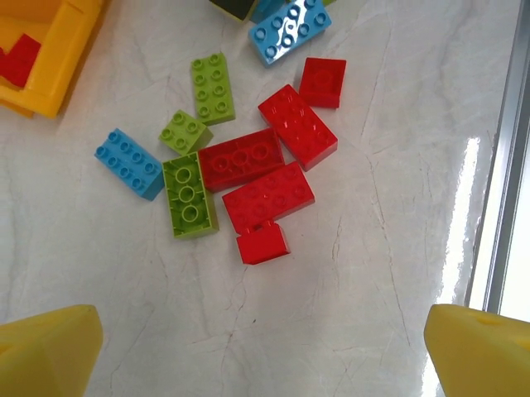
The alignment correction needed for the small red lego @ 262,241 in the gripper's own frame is 0.1 in right and 2.1 in down.
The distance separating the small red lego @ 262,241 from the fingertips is 5.2 in.
